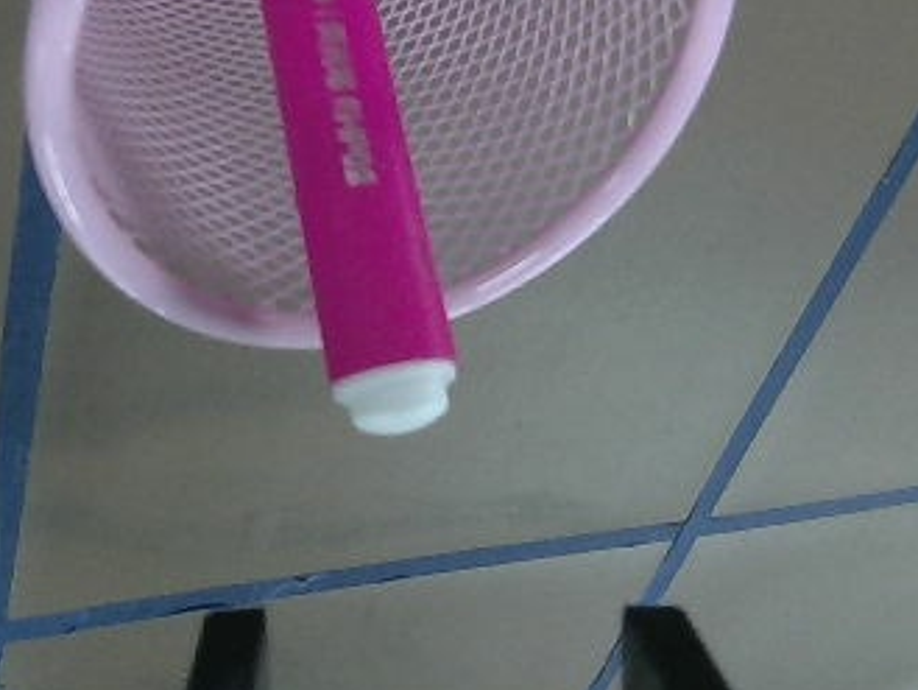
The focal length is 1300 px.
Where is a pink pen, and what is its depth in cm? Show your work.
Location: (378, 291)
Edge pixels: (282, 114), (394, 89)
Size in the image = sqrt((394 - 282)^2 + (114 - 89)^2) = 115 px
Real size: about 1.4 cm
Distance = focal length * real size / size in the image = 1300 * 1.4 / 115 = 15.8 cm
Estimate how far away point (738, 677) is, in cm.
54.6
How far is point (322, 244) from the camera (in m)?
0.15
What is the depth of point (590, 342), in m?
0.37
